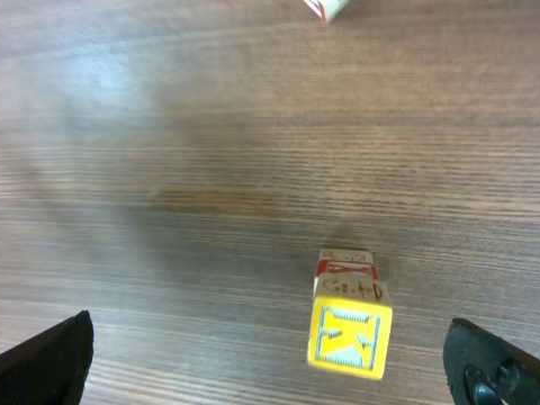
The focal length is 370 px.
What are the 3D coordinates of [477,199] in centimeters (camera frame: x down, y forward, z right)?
(-0.2, 20.8, 11.9)

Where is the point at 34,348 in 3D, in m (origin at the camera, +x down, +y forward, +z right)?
(0.029, 0.073, -0.048)

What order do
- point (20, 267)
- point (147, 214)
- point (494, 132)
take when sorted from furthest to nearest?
point (20, 267), point (147, 214), point (494, 132)

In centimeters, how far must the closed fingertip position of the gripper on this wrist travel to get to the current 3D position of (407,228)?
15.0

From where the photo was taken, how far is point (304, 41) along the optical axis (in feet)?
0.71

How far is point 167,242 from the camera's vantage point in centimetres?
25.4

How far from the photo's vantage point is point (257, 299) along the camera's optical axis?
0.24m

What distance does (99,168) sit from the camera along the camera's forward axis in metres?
0.26

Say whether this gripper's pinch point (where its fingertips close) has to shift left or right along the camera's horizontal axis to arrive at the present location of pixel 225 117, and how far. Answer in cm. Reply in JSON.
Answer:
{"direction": "left", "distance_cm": 2.8}

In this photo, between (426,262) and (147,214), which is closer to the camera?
(426,262)

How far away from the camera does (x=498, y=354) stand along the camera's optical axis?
0.242ft

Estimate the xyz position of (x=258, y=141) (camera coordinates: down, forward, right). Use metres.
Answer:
(-0.039, 0.230, -0.007)

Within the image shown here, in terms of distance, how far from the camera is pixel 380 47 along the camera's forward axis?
0.681 feet

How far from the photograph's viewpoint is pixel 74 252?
0.891 ft

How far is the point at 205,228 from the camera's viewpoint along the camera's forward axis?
0.807ft

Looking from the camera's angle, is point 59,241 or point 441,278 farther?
point 59,241

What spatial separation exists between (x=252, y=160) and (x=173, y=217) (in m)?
0.07

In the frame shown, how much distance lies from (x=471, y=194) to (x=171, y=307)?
20.9 cm

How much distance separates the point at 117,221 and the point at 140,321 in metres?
0.07

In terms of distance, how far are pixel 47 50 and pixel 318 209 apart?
0.721 ft

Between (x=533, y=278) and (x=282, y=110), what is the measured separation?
0.574 ft

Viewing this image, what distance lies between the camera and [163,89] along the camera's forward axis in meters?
0.24

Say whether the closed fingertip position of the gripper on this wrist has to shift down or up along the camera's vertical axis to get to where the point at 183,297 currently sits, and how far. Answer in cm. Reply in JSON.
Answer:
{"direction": "down", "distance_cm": 3.2}

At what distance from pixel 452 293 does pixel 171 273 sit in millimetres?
183

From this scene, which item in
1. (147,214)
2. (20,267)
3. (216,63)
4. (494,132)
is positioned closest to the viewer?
(494,132)

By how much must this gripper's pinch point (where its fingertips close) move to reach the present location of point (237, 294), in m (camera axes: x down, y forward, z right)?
(0.027, 0.153, -0.021)

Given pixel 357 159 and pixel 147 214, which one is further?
pixel 147 214
